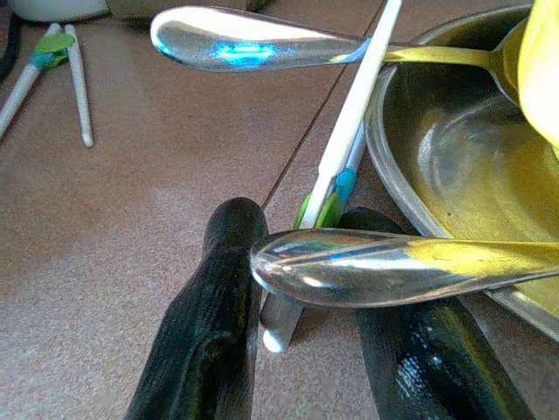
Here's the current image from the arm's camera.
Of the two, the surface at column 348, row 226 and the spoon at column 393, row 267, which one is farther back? The surface at column 348, row 226, it's more distant.
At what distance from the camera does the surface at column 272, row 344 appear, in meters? I'd say 0.102 meters.
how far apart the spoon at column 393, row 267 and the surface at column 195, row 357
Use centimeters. Straight line: 3.8 centimeters.
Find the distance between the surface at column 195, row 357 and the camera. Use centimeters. The depth is 5.5 centimeters.
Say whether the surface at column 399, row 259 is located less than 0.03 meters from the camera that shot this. no
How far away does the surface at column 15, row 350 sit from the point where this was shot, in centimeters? Roughly 11.6 centimeters.
